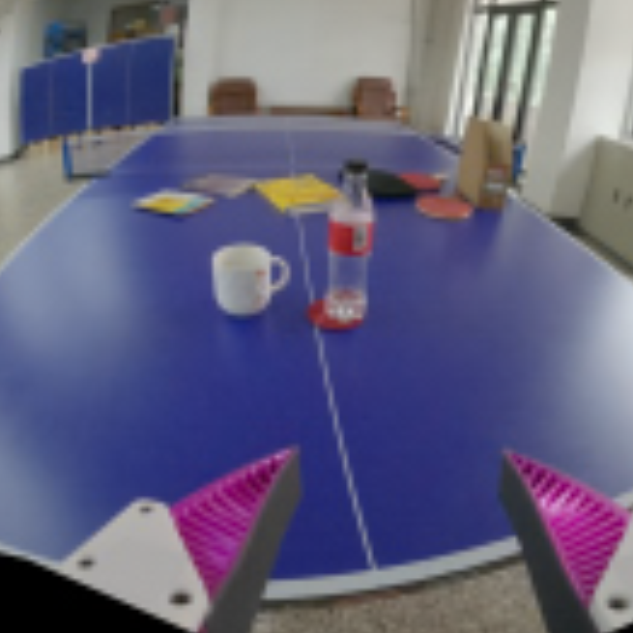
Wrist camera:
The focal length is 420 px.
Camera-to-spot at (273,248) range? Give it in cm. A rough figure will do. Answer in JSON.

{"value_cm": 87}

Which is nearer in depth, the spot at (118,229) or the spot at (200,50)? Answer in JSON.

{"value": "spot at (118,229)"}

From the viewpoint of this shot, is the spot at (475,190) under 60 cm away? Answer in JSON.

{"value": false}

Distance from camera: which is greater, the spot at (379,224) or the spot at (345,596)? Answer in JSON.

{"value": "spot at (379,224)"}

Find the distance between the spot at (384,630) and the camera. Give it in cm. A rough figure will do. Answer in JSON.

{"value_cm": 82}

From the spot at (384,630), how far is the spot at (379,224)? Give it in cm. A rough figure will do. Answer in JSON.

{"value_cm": 102}

